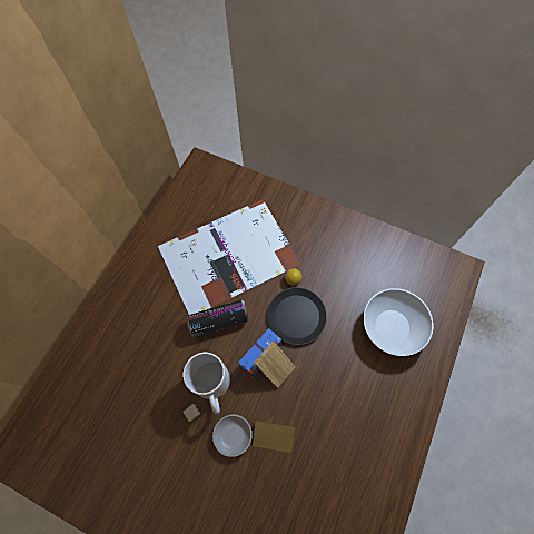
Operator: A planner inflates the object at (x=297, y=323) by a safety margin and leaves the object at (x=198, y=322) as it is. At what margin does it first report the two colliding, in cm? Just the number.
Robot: 4
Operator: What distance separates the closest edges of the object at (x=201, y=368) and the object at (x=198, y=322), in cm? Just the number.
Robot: 6
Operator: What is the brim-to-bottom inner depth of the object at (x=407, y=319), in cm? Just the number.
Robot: 5
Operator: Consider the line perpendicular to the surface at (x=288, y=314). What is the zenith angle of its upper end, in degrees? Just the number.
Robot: 0
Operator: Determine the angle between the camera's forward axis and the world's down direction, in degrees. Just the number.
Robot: 23
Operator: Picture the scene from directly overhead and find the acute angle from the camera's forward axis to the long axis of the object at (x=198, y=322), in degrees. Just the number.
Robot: 76
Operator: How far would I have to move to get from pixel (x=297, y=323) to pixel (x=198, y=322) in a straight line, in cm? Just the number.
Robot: 23
